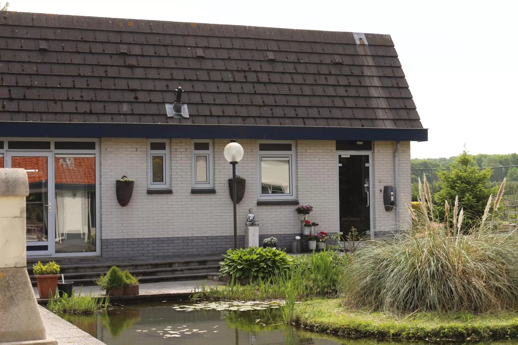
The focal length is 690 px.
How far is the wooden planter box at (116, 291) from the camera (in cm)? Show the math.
Opposite edges: (106, 292), (124, 291)
True span ≈ 30.5 cm
Span in pixels = √((124 − 106)² + (292 − 291)²) = 18 px
Distance from the camera = focal length × true span ÷ span in pixels = 690 × 30.5 ÷ 18 = 1169.2 cm
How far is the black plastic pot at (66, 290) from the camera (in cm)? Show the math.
Opposite edges: (67, 281), (67, 297)
True span ≈ 25.9 cm
Span in pixels = 297 − 281 = 16 px
Distance from the camera = focal length × true span ÷ span in pixels = 690 × 25.9 ÷ 16 = 1116.9 cm
